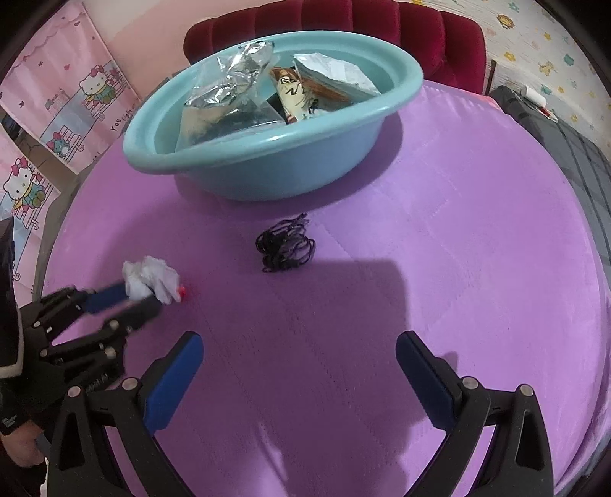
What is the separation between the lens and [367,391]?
13.0cm

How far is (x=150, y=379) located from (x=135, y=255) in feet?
0.617

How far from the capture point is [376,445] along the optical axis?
113 mm

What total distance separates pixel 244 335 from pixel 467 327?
158 millimetres

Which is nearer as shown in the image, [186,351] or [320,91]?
[186,351]

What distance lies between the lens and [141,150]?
12.0 centimetres

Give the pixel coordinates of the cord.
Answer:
[286,245]

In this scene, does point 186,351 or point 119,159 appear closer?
point 186,351

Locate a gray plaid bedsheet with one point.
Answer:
(565,145)

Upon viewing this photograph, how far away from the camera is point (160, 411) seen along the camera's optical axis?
0.061 m

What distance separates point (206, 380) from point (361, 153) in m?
0.209

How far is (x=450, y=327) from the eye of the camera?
13.2cm

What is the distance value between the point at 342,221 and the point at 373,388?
122mm

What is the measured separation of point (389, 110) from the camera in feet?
0.312

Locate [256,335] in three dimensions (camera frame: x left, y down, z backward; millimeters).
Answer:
(31, 49, -156)

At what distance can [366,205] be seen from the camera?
0.584 feet

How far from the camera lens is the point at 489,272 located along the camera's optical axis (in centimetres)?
13.7

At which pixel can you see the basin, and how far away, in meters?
(267, 168), 0.131 meters

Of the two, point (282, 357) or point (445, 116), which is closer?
point (282, 357)

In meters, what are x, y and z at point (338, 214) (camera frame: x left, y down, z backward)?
(-0.029, -0.039, -0.180)
